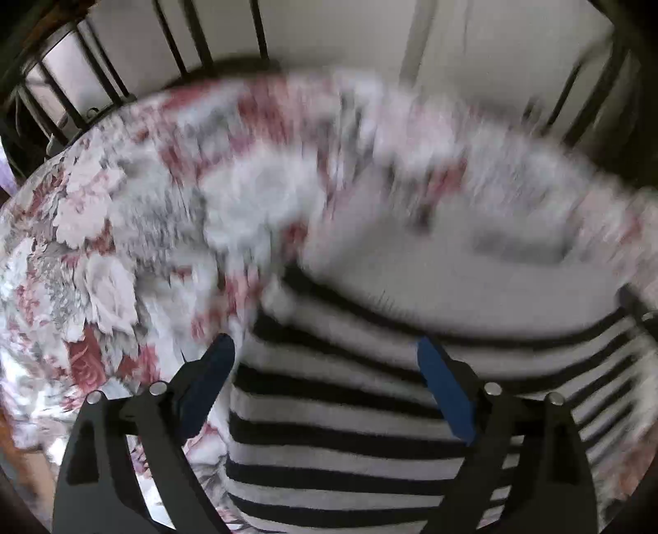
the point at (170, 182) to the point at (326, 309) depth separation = 22 mm
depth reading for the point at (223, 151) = 174 mm
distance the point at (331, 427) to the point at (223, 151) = 208 mm
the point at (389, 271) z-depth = 152 mm
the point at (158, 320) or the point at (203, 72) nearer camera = the point at (158, 320)
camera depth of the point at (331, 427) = 123 mm
